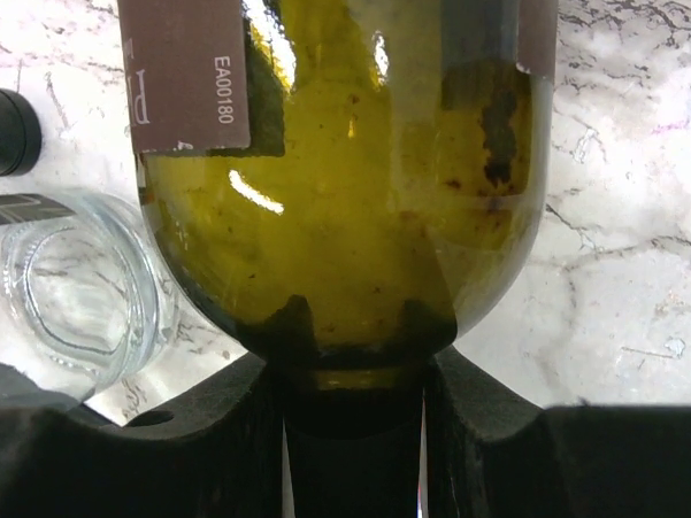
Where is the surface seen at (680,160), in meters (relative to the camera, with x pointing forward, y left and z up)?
(0.158, -0.112, 0.033)

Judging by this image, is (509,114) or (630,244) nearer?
(509,114)

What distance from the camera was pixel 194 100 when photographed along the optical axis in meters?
0.079

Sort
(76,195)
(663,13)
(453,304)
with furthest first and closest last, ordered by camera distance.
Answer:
(76,195) > (663,13) > (453,304)

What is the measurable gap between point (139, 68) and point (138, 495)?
66 mm

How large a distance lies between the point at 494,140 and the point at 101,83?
0.208 m

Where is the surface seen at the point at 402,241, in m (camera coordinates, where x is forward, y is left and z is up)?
(0.078, -0.009, 0.003)

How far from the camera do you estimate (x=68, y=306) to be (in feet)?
0.832

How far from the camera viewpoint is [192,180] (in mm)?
82

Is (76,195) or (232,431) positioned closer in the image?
(232,431)

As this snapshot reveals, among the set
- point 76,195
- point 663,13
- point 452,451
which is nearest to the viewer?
point 452,451

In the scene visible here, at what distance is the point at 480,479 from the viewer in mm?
52

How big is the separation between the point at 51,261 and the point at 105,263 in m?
0.027

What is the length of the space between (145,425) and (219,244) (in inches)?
1.15

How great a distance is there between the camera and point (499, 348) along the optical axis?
7.52 inches

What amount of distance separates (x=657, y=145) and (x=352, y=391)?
137mm

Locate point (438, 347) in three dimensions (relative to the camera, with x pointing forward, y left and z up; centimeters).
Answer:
(9.5, -1.8, -1.7)

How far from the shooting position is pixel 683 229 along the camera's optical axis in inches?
6.37

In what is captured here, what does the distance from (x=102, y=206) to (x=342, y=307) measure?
179 mm

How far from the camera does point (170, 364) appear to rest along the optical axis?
0.811 ft

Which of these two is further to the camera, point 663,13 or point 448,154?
point 663,13

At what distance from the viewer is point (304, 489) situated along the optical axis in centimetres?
11.0

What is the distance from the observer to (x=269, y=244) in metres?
0.079
